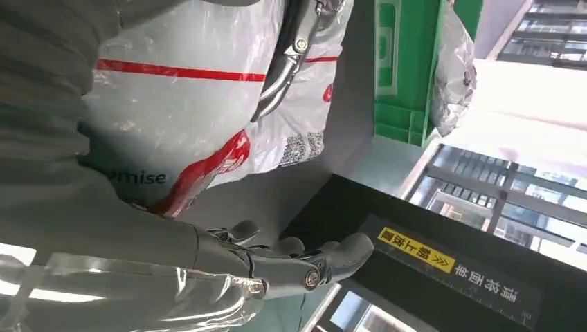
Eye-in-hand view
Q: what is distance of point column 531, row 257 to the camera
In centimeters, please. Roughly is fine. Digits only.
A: 31
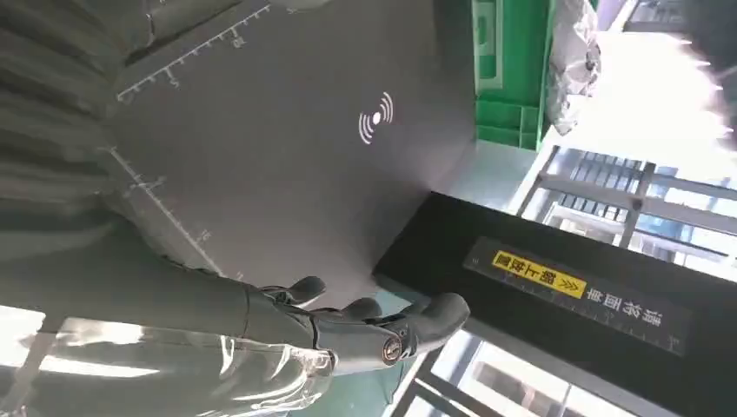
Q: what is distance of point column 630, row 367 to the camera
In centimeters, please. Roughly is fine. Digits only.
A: 29
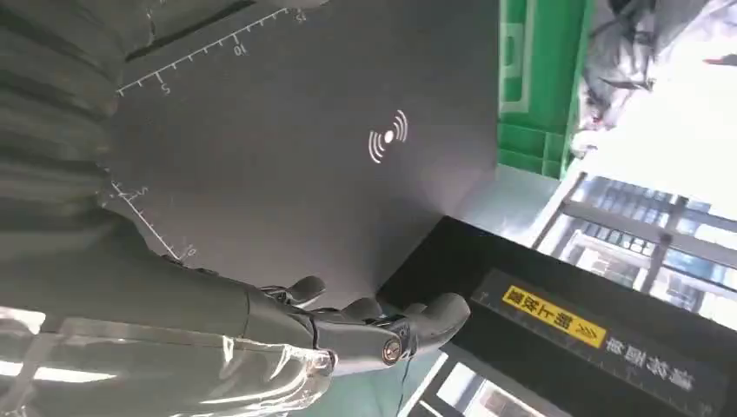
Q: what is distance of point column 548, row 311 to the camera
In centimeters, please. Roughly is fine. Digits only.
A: 33
